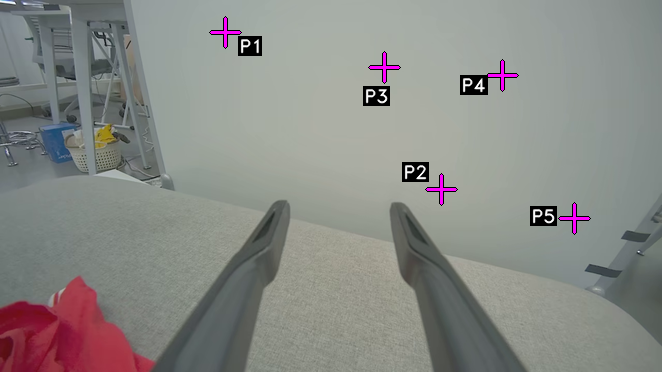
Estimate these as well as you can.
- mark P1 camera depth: 55.4 cm
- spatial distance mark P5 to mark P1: 81.6 cm
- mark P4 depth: 42.2 cm
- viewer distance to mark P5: 47.5 cm
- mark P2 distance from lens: 53.4 cm
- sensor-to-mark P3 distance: 47.5 cm
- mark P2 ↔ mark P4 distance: 23.3 cm
